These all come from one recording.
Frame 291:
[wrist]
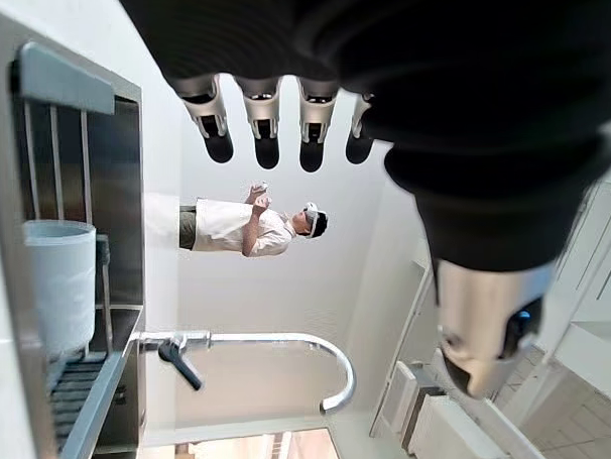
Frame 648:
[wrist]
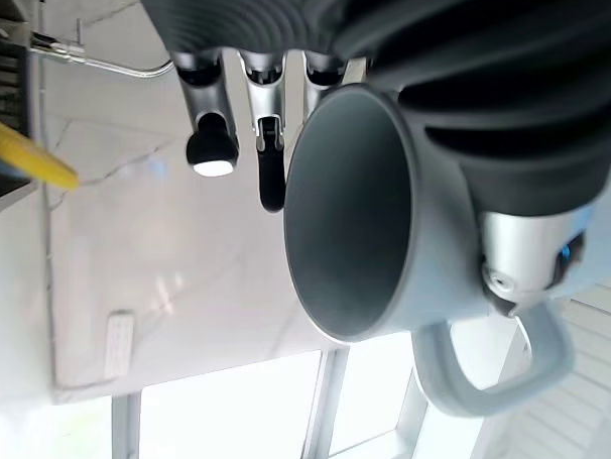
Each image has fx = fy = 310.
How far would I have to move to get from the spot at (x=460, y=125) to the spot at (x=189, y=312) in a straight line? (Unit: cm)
101.8 cm
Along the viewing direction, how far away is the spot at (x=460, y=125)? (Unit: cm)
5.5 cm
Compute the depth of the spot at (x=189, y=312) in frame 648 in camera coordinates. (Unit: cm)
95.9 cm
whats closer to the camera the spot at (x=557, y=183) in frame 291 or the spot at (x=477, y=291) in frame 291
the spot at (x=557, y=183) in frame 291
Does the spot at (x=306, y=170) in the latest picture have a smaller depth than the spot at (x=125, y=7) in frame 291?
no
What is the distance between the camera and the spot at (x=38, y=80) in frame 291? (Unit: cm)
10.1 cm
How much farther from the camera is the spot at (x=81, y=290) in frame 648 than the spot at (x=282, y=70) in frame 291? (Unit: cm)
72.8 cm
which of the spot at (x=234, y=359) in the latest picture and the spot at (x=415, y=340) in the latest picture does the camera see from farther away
the spot at (x=234, y=359) in the latest picture
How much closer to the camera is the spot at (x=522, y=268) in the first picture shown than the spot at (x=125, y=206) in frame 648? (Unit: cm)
75.4 cm
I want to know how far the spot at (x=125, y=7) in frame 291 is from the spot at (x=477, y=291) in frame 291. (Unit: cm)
11.7 cm
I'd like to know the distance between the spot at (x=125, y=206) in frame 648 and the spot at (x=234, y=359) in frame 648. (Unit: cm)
59.3 cm
